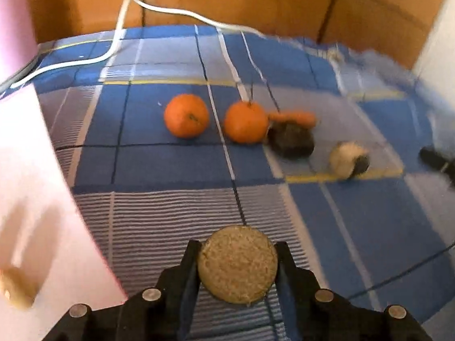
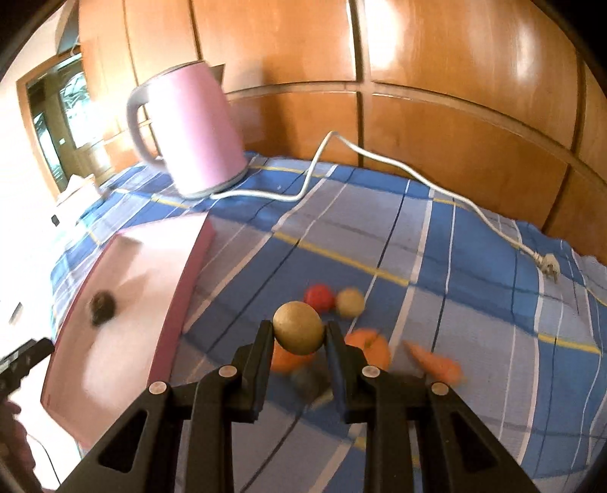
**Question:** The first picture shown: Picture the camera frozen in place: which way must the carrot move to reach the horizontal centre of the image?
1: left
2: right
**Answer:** 1

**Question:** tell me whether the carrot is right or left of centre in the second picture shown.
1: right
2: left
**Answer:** 1

